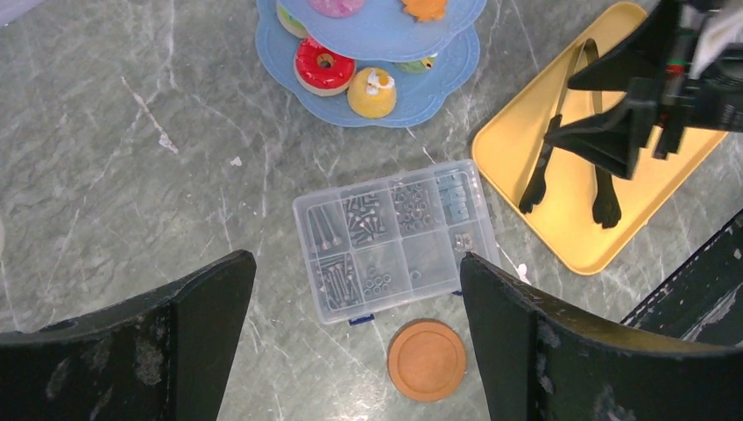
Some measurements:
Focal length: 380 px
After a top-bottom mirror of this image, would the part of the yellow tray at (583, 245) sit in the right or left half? right
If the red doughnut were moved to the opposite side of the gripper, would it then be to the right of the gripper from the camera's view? yes
